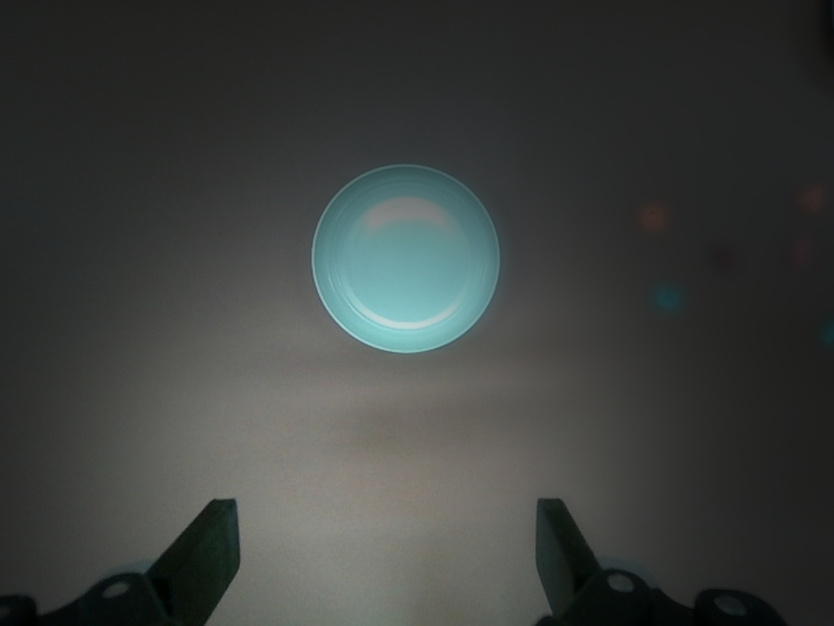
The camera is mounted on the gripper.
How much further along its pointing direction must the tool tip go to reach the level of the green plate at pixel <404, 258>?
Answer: approximately 393 mm
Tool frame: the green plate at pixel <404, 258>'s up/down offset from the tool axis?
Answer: up by 93 mm
